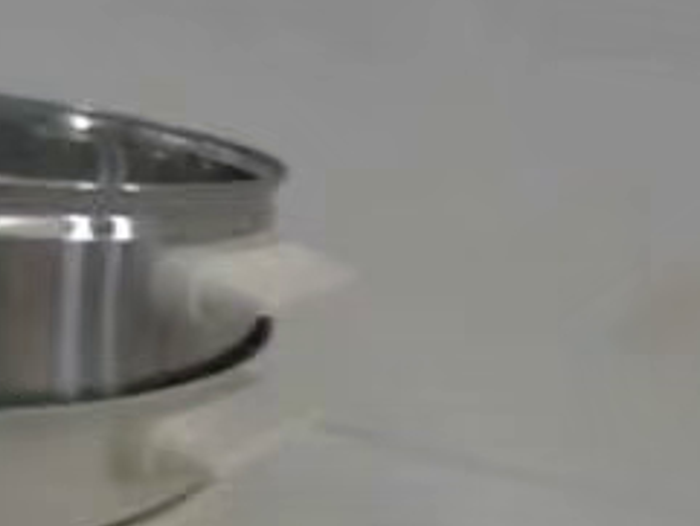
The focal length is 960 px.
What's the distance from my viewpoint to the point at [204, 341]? 0.345 metres
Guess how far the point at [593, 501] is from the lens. 0.651 metres
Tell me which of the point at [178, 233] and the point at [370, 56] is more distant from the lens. the point at [370, 56]
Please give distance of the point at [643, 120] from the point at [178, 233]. 0.392 metres
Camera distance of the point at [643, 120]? 0.620 metres
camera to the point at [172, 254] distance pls 0.323 metres
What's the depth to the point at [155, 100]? 0.704 metres
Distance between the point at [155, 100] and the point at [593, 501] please 0.421 metres
